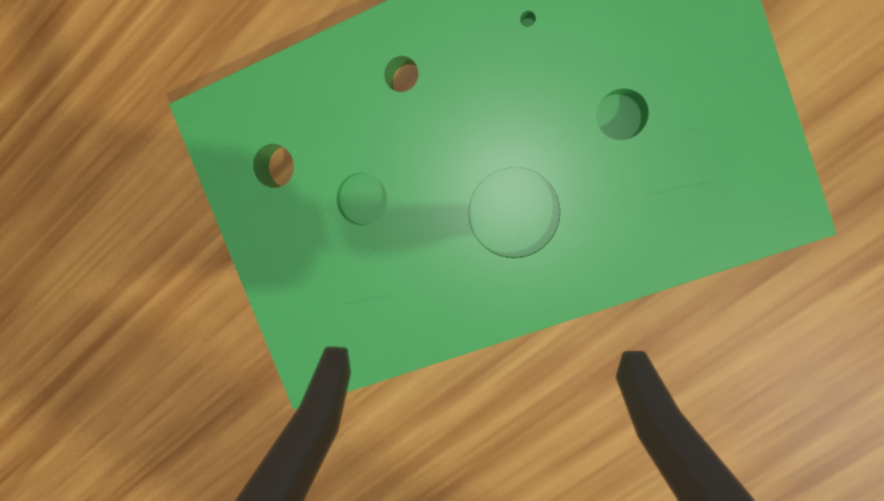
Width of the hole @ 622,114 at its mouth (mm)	18
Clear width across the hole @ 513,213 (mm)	34
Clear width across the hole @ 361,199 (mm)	21
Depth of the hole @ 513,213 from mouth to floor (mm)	4
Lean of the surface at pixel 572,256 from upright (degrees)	90
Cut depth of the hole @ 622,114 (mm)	12
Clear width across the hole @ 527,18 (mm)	6
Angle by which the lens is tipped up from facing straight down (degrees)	11
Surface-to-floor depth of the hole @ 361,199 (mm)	4
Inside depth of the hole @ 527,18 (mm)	8
